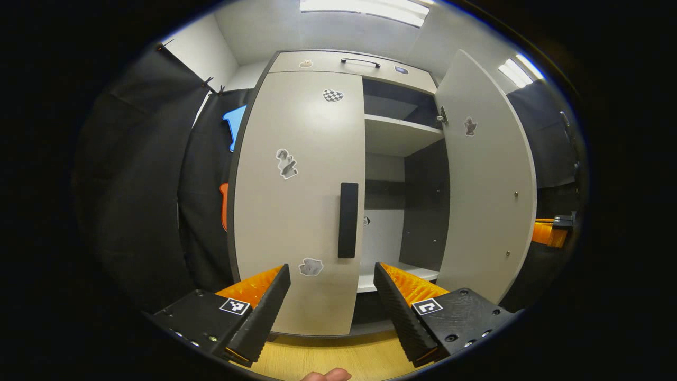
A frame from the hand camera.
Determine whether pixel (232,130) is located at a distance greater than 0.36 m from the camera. Yes
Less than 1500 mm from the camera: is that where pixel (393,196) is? Yes
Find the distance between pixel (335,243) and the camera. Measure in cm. 28.8 cm
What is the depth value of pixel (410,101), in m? 0.421 m
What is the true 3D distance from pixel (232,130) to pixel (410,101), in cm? 78.0 cm
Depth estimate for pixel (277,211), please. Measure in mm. 279 mm
